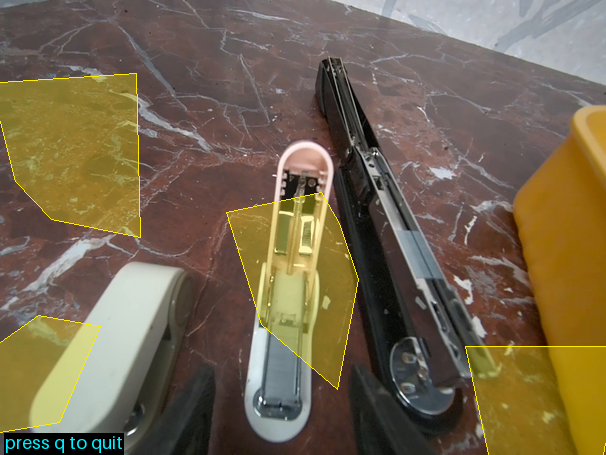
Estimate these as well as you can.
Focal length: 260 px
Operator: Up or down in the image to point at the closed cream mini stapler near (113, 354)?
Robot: up
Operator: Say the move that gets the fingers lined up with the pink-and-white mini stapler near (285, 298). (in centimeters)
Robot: 0.4 right / 0.8 up
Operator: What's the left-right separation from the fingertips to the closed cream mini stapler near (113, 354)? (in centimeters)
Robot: 5.2 left
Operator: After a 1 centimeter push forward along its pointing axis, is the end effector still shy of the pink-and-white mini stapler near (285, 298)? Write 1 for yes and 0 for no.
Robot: 1
